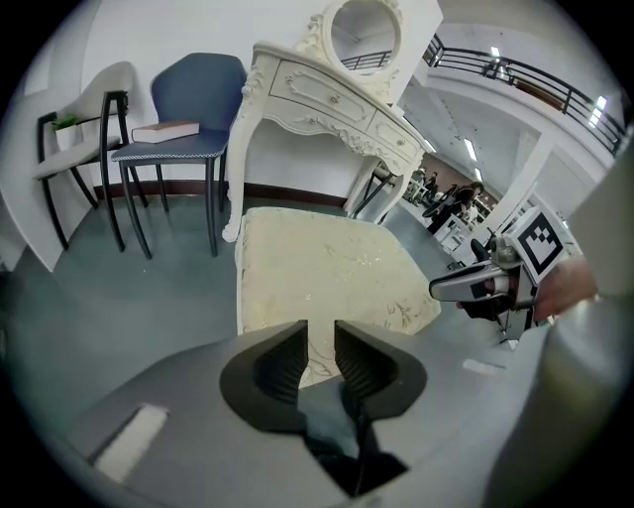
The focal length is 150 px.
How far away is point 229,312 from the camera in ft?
1.49

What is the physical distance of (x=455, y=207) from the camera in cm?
218.7

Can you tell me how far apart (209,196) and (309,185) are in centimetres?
79.5

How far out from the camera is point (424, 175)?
5.22 m

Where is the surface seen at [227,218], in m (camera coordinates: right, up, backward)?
(-0.504, 0.182, -0.730)

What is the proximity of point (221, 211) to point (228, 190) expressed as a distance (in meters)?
0.17

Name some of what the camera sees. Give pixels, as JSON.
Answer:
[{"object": "book", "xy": [163, 131]}, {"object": "blue chair", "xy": [193, 109]}]

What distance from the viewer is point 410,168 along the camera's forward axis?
2.423 feet

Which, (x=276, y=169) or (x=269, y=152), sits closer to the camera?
(x=269, y=152)

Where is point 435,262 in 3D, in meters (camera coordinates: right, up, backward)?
(1.446, -0.130, -1.601)

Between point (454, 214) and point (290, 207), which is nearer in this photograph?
point (290, 207)

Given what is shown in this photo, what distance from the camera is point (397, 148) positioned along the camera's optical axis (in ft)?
1.98

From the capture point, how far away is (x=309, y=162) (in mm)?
937

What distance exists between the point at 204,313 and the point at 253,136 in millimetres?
893

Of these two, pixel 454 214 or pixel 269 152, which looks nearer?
pixel 269 152

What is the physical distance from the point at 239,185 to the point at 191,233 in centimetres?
36.1

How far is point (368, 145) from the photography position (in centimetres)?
55.8

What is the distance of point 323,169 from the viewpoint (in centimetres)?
101.9
